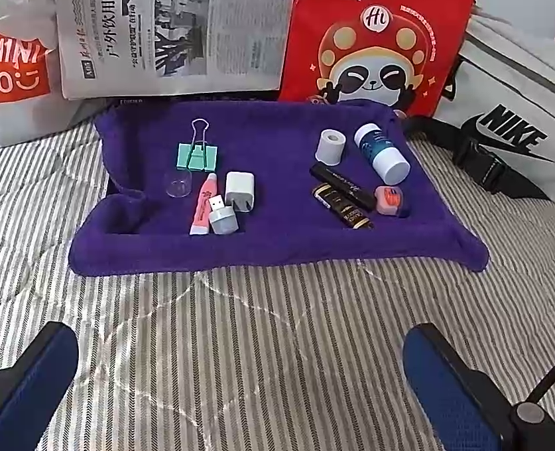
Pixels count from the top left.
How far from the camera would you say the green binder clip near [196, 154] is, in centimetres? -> Around 41.5 cm
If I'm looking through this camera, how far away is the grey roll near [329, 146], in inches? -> Around 17.5 in
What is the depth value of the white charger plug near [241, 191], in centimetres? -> Around 37.5 cm
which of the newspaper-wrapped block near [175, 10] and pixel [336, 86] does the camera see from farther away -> Pixel [336, 86]
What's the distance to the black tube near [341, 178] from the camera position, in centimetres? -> Around 42.9 cm
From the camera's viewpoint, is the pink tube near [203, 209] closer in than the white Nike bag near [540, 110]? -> Yes
